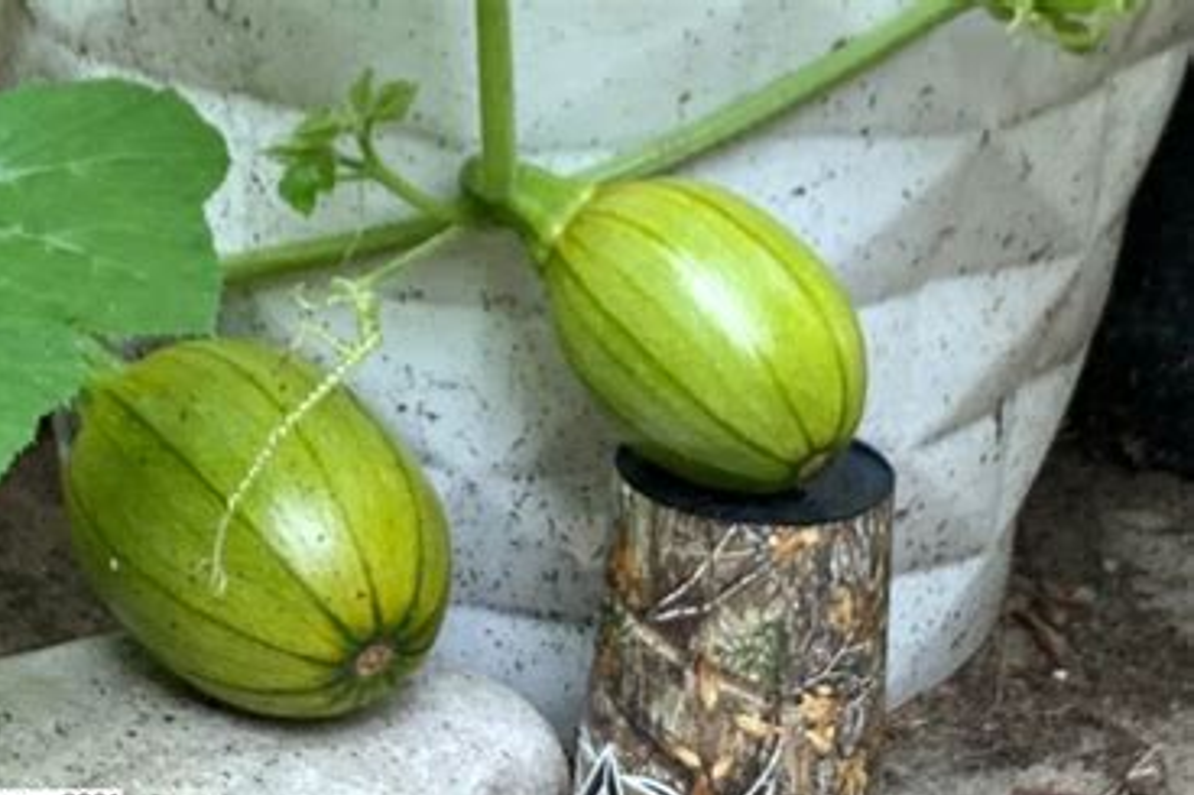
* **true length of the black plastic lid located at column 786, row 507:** 0.10 meters
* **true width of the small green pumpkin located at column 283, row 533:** 0.12 meters
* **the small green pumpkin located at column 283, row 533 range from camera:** 1.56 meters
